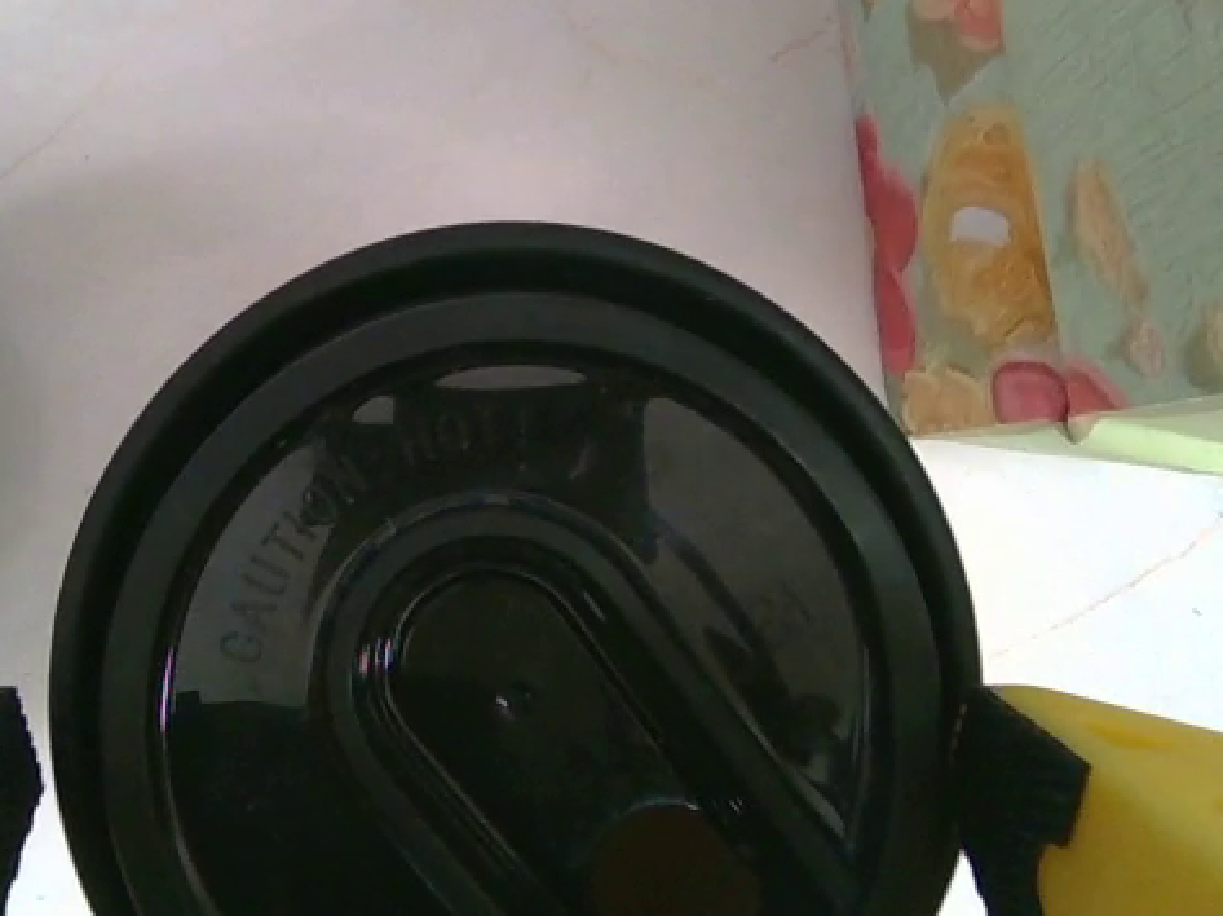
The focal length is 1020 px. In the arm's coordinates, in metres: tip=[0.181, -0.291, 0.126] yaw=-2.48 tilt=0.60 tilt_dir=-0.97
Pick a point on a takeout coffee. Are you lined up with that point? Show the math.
Takeout coffee: pixel (508, 699)
Where the gripper would land if lowered straight down: (485, 735)
Gap right in the image ≈ 0.002 m
Gap up in the image ≈ 0.003 m
Image right, in the arm's axes = (cos(yaw), sin(yaw)) = (cos(-2.48), sin(-2.48)) = (-0.789, -0.614)
Image up, in the arm's axes = (-sin(yaw), cos(yaw)) = (0.614, -0.789)
Move = gap right · image right + gap up · image up = 0.002 · (-0.789, -0.614) + 0.003 · (0.614, -0.789) = (0.000, -0.004) m
New position = tip + move = (0.181, -0.291) + (0.000, -0.004) = (0.181, -0.295) m
Length of the move = √(0.000² + (-0.004)²) = 0.004 m
Lined up (within 0.02 m)? 0.004 < 0.02, so yes
